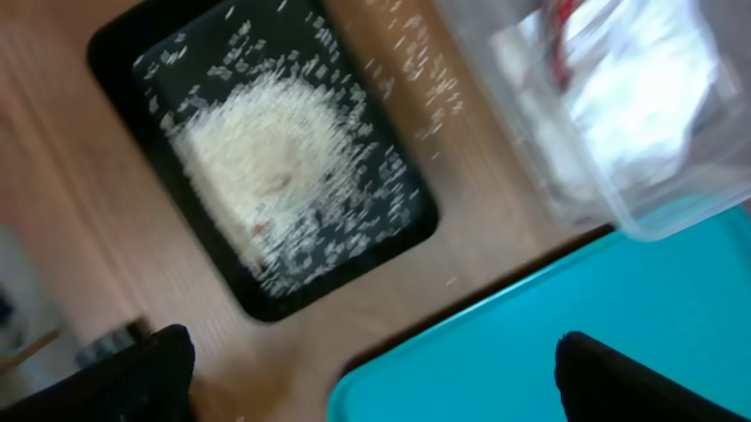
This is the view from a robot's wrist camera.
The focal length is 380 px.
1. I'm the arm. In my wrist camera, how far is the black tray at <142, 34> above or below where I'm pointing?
67 millimeters up
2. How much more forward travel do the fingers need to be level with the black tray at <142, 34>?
280 millimeters
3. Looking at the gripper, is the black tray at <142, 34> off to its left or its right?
left
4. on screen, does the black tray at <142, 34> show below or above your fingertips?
above
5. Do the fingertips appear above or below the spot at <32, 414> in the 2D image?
above
